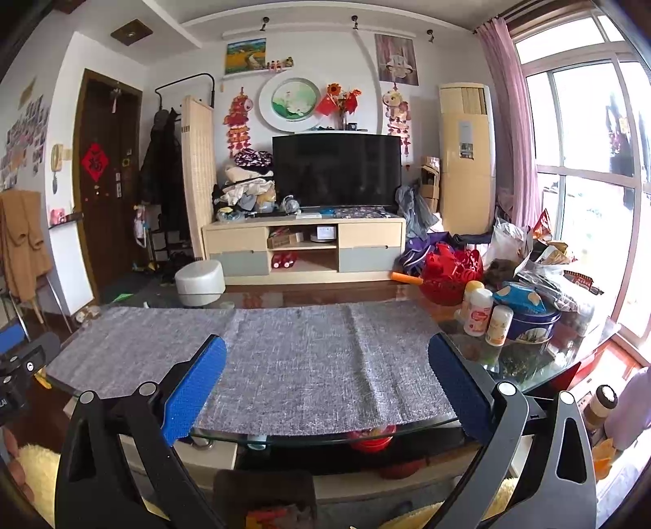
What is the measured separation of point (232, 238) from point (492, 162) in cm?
208.0

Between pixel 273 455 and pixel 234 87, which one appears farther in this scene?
pixel 234 87

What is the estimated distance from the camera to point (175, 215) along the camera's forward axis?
1940mm

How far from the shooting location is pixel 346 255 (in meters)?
1.774

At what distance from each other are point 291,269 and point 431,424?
64.05 inches

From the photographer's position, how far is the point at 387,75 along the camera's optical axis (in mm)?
1786

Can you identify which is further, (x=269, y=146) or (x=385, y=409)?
(x=269, y=146)

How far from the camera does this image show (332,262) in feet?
6.345

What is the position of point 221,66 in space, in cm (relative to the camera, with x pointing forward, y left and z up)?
(167.0, 98.9, 193.8)

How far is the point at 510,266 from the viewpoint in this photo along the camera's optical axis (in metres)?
0.554

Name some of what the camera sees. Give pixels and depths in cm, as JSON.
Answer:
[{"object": "red basket", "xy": [448, 273], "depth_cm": 62.7}, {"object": "blue tin", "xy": [529, 322], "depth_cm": 41.1}]

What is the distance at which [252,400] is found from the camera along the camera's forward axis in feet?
1.187

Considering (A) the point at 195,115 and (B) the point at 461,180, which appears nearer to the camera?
(A) the point at 195,115

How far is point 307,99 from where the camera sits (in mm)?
1879

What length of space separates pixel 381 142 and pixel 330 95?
618 mm

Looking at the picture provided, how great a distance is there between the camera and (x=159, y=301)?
71.1 cm

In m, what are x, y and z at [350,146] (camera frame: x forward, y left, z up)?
(1.921, -0.217, 1.017)

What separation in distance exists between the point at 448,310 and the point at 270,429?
1.764 feet
